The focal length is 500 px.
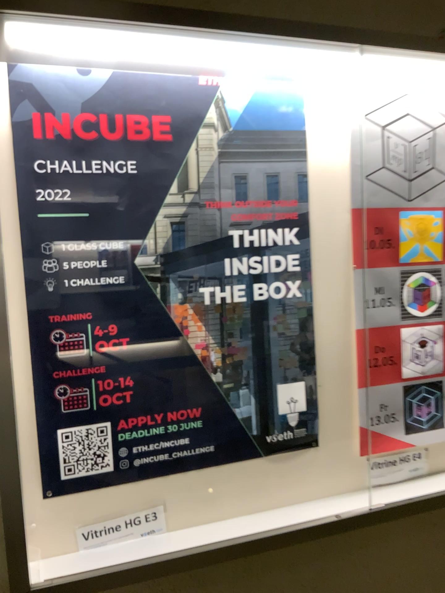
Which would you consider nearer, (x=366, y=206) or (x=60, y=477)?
(x=60, y=477)

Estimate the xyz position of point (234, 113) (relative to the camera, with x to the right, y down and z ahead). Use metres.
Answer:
(0.04, -0.51, 1.45)

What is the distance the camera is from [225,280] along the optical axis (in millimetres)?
1472

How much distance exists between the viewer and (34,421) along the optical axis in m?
1.33

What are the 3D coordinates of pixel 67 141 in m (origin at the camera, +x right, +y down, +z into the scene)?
(-0.41, -0.39, 1.31)

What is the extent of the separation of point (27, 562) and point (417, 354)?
1.33 metres

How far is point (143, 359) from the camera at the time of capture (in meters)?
1.41

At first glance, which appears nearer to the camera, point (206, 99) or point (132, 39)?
point (132, 39)

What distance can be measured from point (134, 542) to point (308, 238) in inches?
40.4

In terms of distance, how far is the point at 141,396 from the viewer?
4.65ft

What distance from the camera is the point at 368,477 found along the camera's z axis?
1.67m

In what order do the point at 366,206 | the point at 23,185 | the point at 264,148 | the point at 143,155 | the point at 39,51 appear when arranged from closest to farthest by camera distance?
1. the point at 39,51
2. the point at 23,185
3. the point at 143,155
4. the point at 264,148
5. the point at 366,206

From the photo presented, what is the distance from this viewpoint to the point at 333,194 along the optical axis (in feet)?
5.16

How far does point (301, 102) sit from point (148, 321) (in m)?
0.81

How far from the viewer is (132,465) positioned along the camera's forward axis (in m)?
1.42

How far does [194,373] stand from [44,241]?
22.0 inches

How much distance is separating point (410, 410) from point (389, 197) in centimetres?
72

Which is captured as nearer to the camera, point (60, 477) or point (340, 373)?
point (60, 477)

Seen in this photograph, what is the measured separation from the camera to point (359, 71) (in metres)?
1.45

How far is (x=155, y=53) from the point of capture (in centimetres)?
128

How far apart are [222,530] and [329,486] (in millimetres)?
403

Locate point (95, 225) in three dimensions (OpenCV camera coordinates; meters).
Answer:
(-0.34, -0.18, 1.35)

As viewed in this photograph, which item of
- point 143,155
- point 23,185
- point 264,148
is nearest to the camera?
point 23,185
